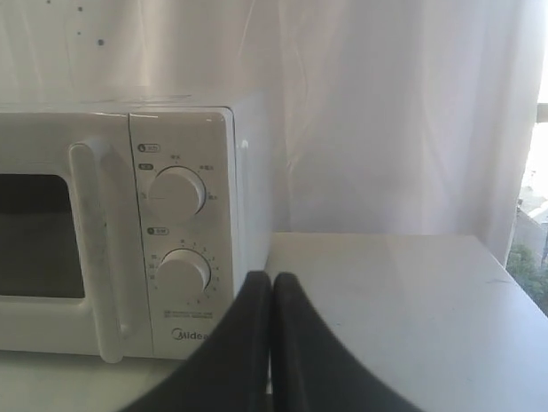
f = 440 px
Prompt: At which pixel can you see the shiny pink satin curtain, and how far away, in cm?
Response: I can't tell, because I don't see any shiny pink satin curtain.

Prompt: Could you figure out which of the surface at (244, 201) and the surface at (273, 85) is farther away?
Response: The surface at (273, 85) is further.

